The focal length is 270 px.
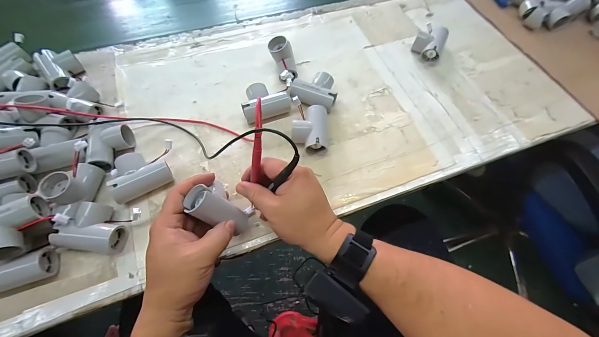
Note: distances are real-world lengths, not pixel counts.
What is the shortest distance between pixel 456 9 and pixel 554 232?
1.814ft

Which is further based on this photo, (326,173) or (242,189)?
(326,173)

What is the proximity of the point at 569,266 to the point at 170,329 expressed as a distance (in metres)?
0.81

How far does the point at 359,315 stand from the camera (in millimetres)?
279

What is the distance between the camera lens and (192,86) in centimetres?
46.8

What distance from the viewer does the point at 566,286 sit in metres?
0.61

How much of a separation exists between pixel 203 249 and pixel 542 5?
0.79m

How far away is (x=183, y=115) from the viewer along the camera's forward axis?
17.11 inches

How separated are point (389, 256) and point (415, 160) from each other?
193mm

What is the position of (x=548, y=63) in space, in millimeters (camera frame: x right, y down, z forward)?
(488, -205, 523)

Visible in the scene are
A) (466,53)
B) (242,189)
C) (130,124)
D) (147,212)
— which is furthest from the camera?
(466,53)

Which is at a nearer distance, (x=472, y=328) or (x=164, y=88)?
(x=472, y=328)

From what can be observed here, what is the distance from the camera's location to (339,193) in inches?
15.21

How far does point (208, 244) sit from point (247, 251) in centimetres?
8.6

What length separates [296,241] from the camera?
0.30 m

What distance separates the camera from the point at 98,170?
368 mm

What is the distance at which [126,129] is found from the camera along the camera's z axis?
0.40m

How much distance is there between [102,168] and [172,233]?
0.18 metres

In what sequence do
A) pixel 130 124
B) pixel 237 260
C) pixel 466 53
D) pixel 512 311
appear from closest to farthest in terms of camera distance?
pixel 512 311 → pixel 130 124 → pixel 466 53 → pixel 237 260

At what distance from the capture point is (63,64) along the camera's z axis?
44.5 centimetres

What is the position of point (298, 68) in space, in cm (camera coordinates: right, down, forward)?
(-0.1, -18.5, 49.4)

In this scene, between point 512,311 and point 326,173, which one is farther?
point 326,173

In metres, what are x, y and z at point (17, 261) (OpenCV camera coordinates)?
(-0.336, 0.110, 0.318)
